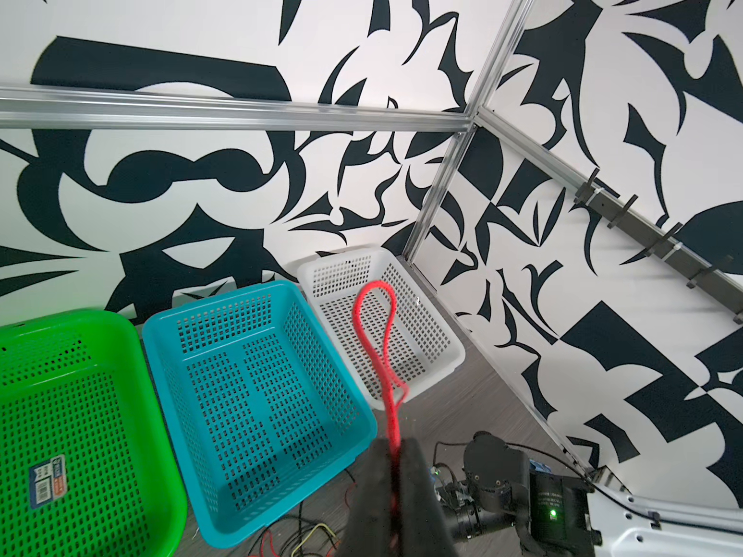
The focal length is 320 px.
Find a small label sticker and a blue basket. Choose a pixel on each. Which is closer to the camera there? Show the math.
Small label sticker: at (48, 487), depth ≈ 42.7 cm
Blue basket: at (269, 417), depth ≈ 58.2 cm
Depths: 42.7 < 58.2
Closer: small label sticker
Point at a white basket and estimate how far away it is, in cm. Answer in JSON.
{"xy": [426, 349], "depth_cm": 77.2}
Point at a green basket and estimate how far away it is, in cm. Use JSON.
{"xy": [42, 418], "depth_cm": 47.1}
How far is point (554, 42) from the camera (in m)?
0.628
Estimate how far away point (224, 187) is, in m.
0.541
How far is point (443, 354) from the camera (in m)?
0.733
